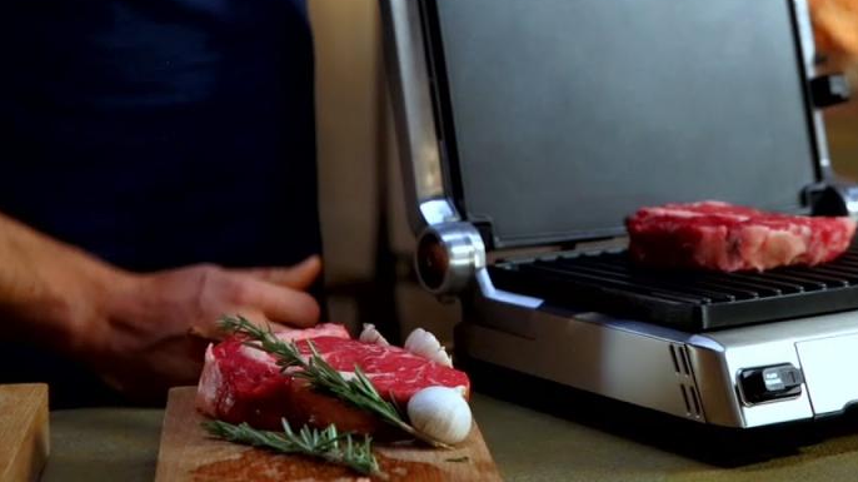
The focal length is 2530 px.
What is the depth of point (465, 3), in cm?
171.7
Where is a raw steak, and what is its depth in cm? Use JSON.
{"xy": [294, 398], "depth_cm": 140.1}
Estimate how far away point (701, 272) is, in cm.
156.5
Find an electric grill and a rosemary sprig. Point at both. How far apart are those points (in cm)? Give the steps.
Electric grill: pixel (661, 115), depth ≈ 177.5 cm
Rosemary sprig: pixel (318, 371), depth ≈ 138.6 cm
Gap in the image plane ≈ 23.8 cm
Depth gap = 177.5 - 138.6 = 38.9 cm
Straight-line distance = √(gap in the image plane² + depth gap²) = √(23.8² + 38.9²) = 45.6 cm
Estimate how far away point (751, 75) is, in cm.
182.3
